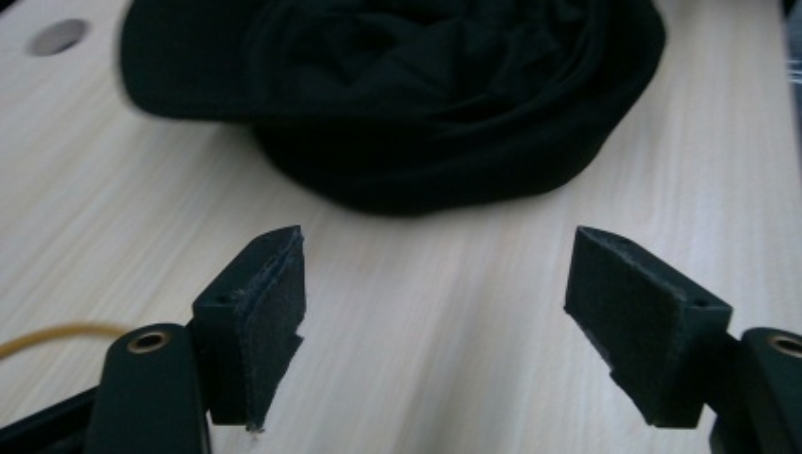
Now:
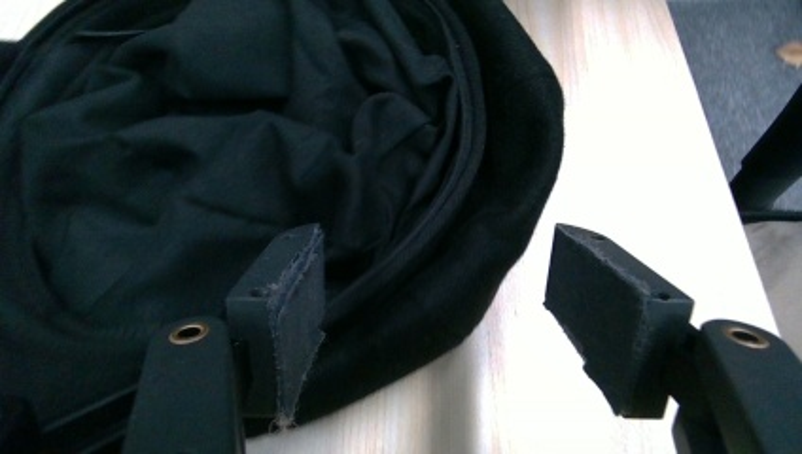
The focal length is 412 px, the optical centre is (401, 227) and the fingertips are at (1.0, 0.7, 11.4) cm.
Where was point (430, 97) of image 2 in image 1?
[567, 30]
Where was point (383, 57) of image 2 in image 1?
[539, 4]
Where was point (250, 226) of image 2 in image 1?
[425, 85]
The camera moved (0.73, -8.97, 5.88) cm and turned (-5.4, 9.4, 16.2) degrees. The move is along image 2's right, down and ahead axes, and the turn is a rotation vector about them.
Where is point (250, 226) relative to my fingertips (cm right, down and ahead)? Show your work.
Match in image 1: (425, 85)
Lens distortion: small
Corrected for the turn = (425, 85) rotated by (5.4, -9.4, -16.2) degrees = (309, 47)
Disparity in y = 47 - 226 = -179 px
Pixels from centre = 47 - 227 = -180 px
Depth = (focal length * move down - pixels from centre * move ahead) / disparity = (412 * (-8.97) - (-180) * 5.88) / (-179) = (-3695.64 - (-1058.4)) / (-179) = -2637.24 / (-179) = 14.7 cm
Right of the camera = (x - centre x) * depth / focal length = (250 - 401) * 14.7 / 412 = -5.4 cm
Down from the camera = (y - centre y) * depth / focal length = (226 - 227) * 14.7 / 412 = 0.0 cm
From the fingertips = (right, down, depth) - fingertips = (-5.4, 0.0, 14.7) - (1.0, 0.7, 11.4) = (-6.4, -0.7, 3.3) cm
Between the fingers? no
